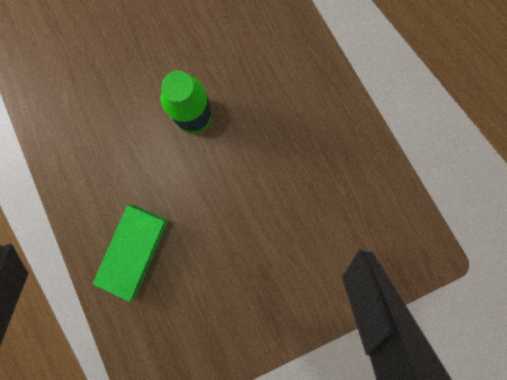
Question: Compared with the jaws, is the block on the left or the right?
Answer: left

Question: Distance from the jaw tips to the spot at pixel <311, 252> along the approach axis (cm)? Just the number.
Answer: 15.4

Question: Measure the sideways offset of the bottle from the jaws. Use cm. Just the number. Count right as positive.
Answer: -1.2

Question: From the tips of the fingers, how far is it to the spot at pixel <97, 153> (cm)? Just the number.
Answer: 35.3

Question: teleop check: sideways distance from claw to the spot at pixel <112, 66> (cm)? Just the number. Count right as positive.
Answer: -11.5

Question: How far in front of the tool tip does the block sit along the gripper's pointing direction, ignoring sideways offset (cm)? Just the number.
Answer: 15.3

Question: Is the spot at pixel <311, 252> to your left, gripper-wise? (Y/N)
Answer: N.

